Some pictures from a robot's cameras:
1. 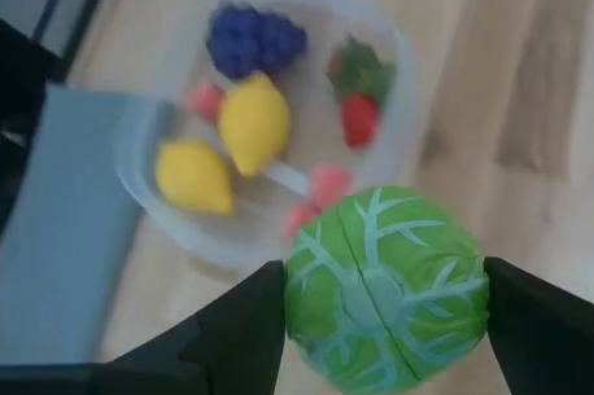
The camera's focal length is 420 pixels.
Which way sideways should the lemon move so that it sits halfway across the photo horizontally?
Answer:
right
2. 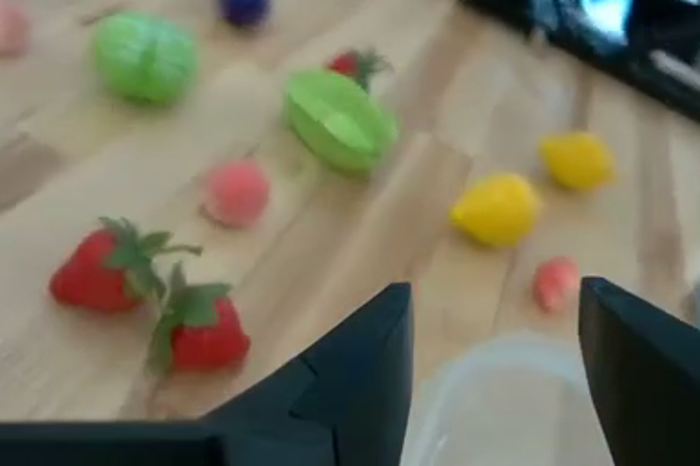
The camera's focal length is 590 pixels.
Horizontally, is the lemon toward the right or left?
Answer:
right
